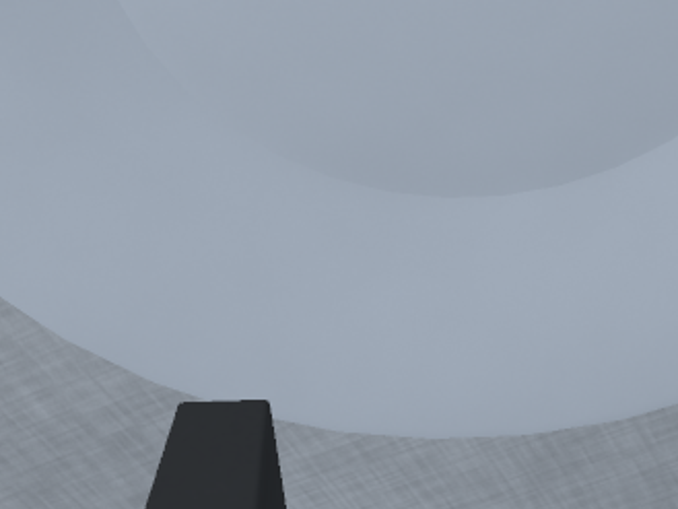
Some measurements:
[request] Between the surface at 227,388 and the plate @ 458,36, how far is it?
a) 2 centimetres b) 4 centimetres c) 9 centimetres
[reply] c
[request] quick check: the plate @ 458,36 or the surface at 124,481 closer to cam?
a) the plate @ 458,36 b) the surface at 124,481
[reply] a
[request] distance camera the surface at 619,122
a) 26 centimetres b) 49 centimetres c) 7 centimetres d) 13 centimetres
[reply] a
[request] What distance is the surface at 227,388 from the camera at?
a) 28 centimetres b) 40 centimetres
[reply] a
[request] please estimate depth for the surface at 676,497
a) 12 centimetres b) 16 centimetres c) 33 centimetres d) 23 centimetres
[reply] c
